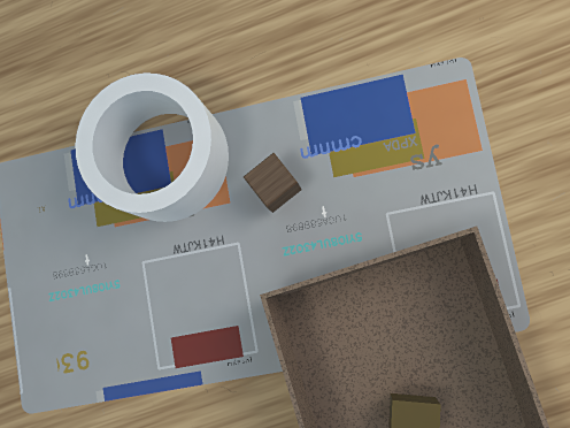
1. Give an estimate of the distance between the cube at (x=272, y=183) and the bin at (x=415, y=350).
0.160m.
2. How far off is the cube at (x=272, y=183) from whoever took this picture?
0.373m.
3. Depth to the block at (x=414, y=418), please.
0.335m.
4. Give the depth of the bin at (x=415, y=350) relative to the camera.
0.365m.
